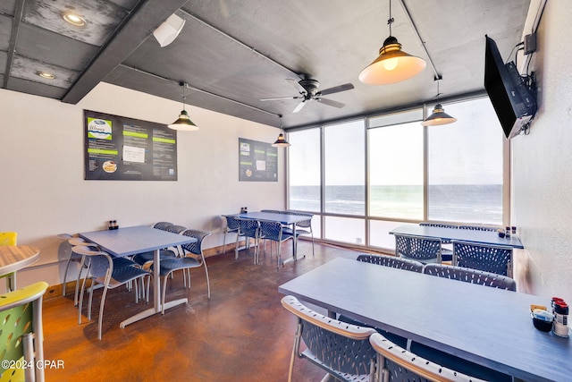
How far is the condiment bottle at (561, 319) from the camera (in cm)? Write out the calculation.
Edges: (561, 300), (561, 337)
Actual size ≈ 15.0 cm
Size in the image = 337 - 300 = 37 px
Focal length ≈ 240 px
Depth = focal length * actual size / size in the image = 240 * 15.0 / 37 = 97.3 cm
